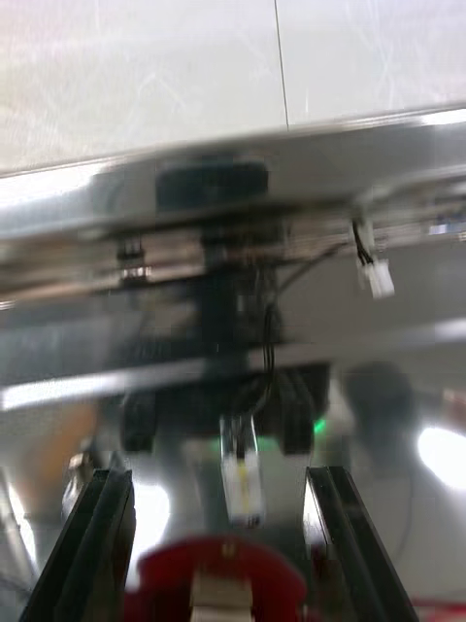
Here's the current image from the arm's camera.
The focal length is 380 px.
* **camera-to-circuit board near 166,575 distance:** 5.0 inches
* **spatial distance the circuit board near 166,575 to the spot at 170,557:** 0.3 inches
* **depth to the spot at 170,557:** 4.9 inches
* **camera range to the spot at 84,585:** 2.7 inches
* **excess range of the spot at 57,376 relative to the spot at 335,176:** 1.6 inches
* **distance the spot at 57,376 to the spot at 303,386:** 2.8 inches
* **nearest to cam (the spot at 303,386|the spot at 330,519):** The spot at 330,519
